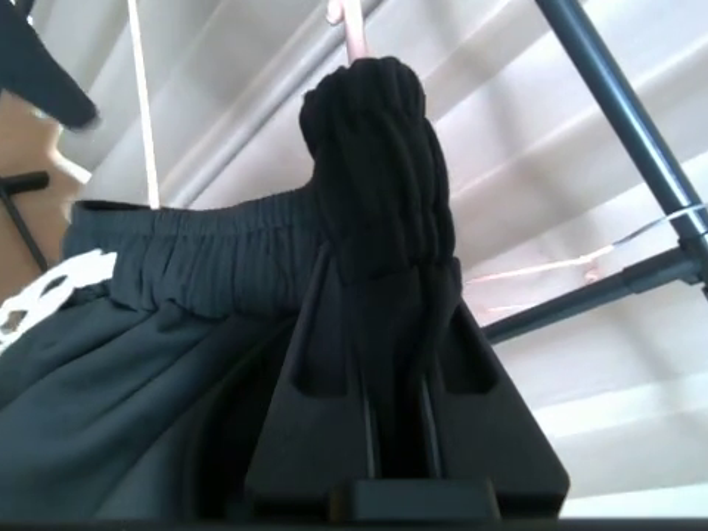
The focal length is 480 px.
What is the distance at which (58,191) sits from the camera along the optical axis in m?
1.274

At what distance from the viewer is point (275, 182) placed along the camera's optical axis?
92.6cm

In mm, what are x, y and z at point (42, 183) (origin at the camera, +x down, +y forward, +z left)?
(-223, 1249, 849)

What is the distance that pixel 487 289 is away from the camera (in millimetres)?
742

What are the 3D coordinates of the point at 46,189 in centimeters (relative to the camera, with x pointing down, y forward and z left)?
(-20.8, 125.3, 83.9)

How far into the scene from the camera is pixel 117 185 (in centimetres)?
119.6

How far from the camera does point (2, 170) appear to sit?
3.914ft

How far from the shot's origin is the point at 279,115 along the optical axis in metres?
0.857

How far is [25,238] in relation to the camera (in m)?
1.168

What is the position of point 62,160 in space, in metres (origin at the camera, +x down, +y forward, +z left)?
(-0.302, 1.316, 0.833)

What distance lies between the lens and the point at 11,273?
3.653 ft

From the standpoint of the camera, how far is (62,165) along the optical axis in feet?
4.299
